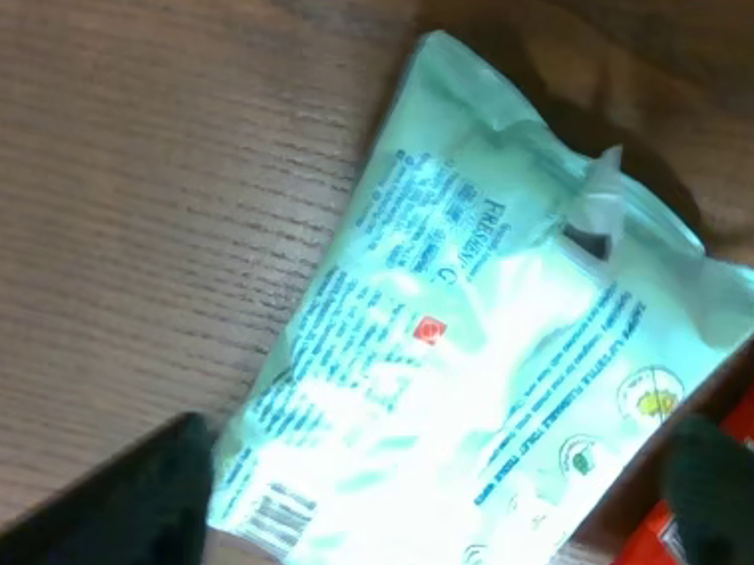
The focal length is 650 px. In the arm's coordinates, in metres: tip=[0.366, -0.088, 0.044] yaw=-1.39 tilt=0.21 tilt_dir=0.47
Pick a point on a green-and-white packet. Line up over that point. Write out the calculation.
Green-and-white packet: pixel (520, 317)
Where the gripper would land: (439, 364)
Error right in the picture ≈ 0.015 m
Error up in the picture ≈ 0.009 m
Picture right, in the arm's axes = (cos(yaw), sin(yaw)) = (cos(-1.39), sin(-1.39)) = (0.180, -0.984)
Picture up, in the arm's axes = (-sin(yaw), cos(yaw)) = (0.984, 0.180)
Move = error right · picture right + error up · picture up = 0.015 · (0.180, -0.984) + 0.009 · (0.984, 0.180) = (0.012, -0.013) m
Goal = tip + move = (0.366, -0.088) + (0.012, -0.013) = (0.378, -0.101) m
Length of the move = √(0.012² + (-0.013)²) = 0.018 m
Lined up before moving (within 0.02 m)? 0.018 < 0.02, so yes
